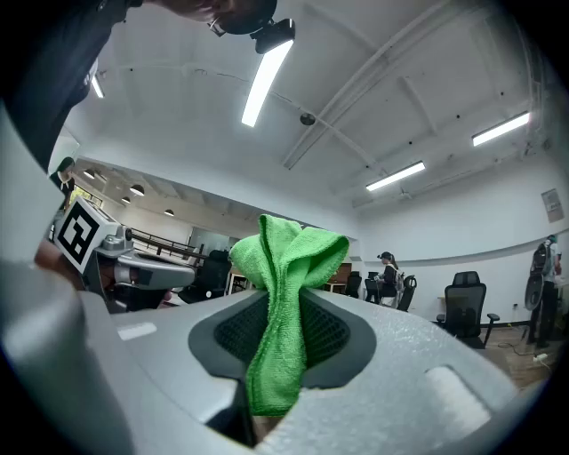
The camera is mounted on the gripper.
Operator: How far would I have to move to get from the point at [244, 246] to the point at [263, 166] in a straight line (feet)? Leave out the unit.
Robot: 11.4
Operator: How far back from the lens is the point at [263, 166] (feet)? Leave out the unit.
Robot: 10.6
Operator: At what distance from the camera does the point at [244, 246] appear (feet)? Leave out the unit.
Robot: 0.4
Operator: Report the depth value at the point at [177, 124]. I need it in feet. Leave out the unit.
Robot: 7.7
Operator: Between the point at [177, 124] and the point at [237, 123], how far is it (feet)? Leave out the unit.
Robot: 5.7
Operator: What's the distance from my viewpoint to the point at [237, 123] (feet)? Leave out the unit.
Robot: 7.7
Operator: How far back from the lens is the point at [404, 223] (feet)? Leave out the unit.
Robot: 9.9
Operator: The point at [278, 128]: more than 4.1 ft from the lens or not? (yes/no)
Robot: Yes.
